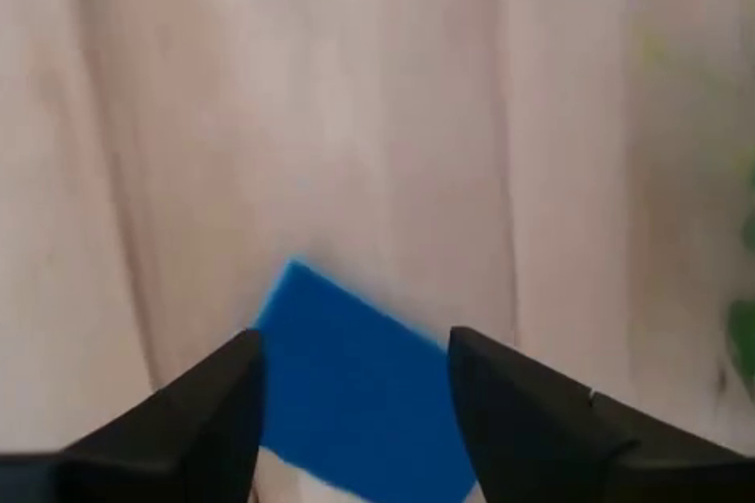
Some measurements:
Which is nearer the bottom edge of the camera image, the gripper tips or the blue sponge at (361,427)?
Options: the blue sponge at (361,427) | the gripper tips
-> the blue sponge at (361,427)
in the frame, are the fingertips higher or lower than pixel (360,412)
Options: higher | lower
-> higher
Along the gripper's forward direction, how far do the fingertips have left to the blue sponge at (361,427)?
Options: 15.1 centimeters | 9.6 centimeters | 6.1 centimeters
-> 6.1 centimeters
